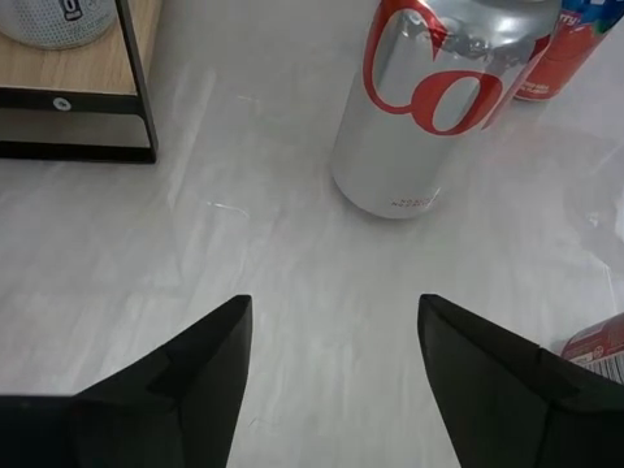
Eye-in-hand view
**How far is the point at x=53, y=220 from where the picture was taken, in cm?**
approximately 19.9 cm

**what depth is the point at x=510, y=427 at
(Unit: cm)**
approximately 6.8 cm

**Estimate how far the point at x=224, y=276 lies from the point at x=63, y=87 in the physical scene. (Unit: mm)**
approximately 111 mm

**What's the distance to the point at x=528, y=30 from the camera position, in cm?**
approximately 13.8 cm

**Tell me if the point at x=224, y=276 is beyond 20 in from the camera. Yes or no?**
no

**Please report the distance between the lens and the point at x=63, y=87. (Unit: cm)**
approximately 18.3 cm

